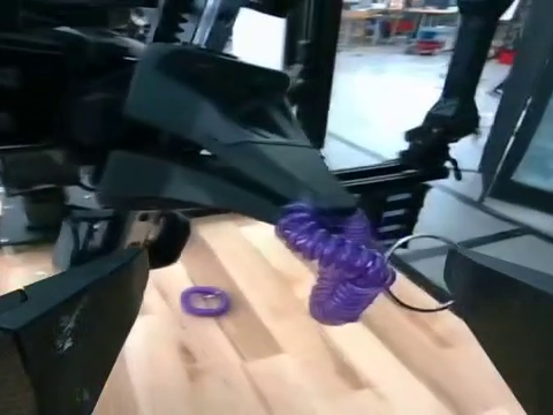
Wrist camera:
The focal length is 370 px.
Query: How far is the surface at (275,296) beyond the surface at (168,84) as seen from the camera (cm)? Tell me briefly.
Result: Around 29.3cm, I think.
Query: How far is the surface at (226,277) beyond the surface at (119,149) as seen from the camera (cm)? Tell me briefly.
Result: Around 30.2cm, I think.
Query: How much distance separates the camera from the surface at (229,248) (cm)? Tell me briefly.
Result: Approximately 50.0cm.
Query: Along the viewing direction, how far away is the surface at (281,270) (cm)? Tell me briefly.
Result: I'd estimate 46.5cm.
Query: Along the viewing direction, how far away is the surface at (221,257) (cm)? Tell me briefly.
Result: The depth is 48.2cm.
